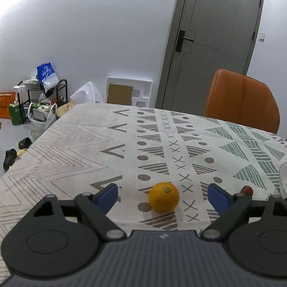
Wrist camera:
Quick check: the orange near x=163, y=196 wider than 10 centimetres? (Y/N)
N.
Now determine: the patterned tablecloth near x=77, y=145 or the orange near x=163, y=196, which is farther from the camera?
The patterned tablecloth.
